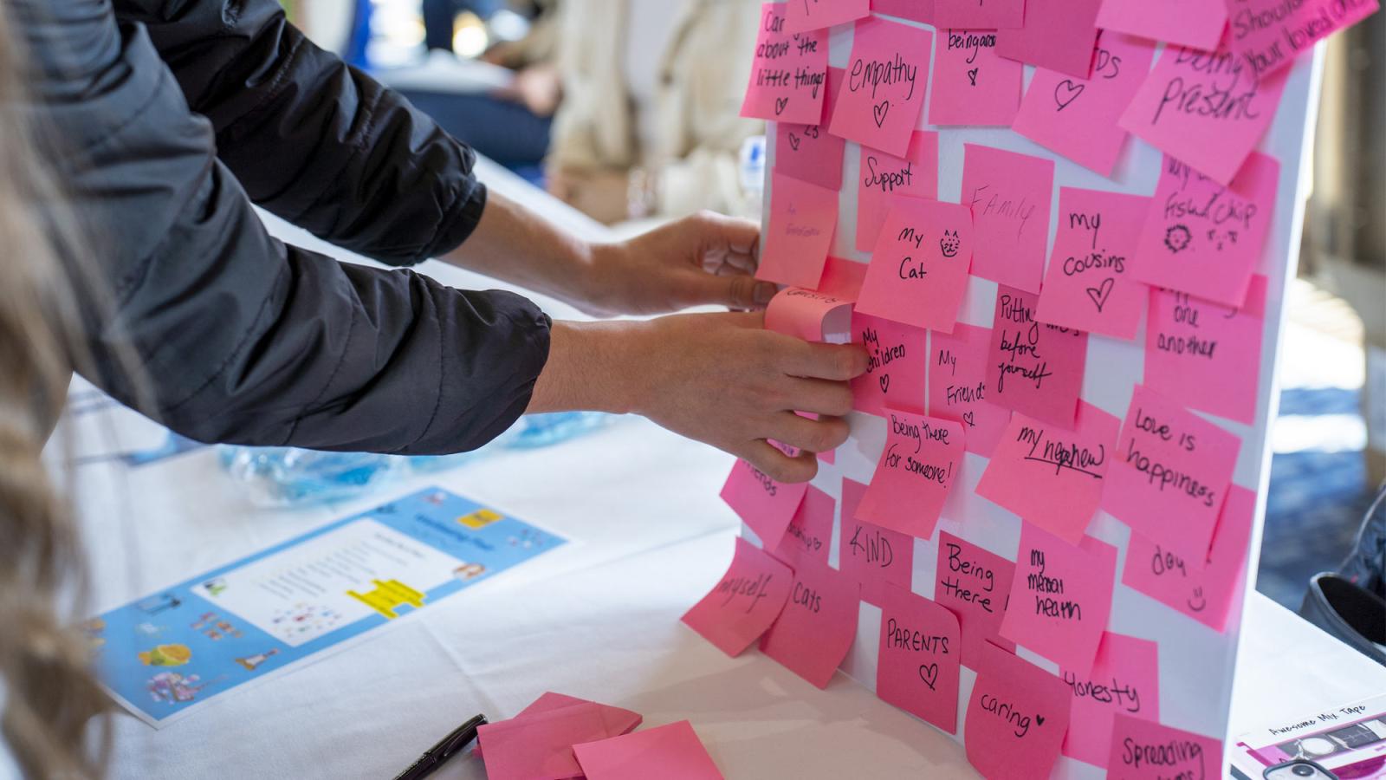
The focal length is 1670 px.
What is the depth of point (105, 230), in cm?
69.8
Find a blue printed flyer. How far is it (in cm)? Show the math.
Position in the image: (304, 601)
Edge pixels: (100, 676), (553, 535)
Span in the image = √((553 - 100)² + (676 - 535)²) = 474 px
Actual span ≈ 27.5 cm
Depth = focal length × actual span / span in the image = 1670 × 27.5 / 474 = 96.9 cm
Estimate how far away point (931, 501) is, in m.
0.815
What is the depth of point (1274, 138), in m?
0.655
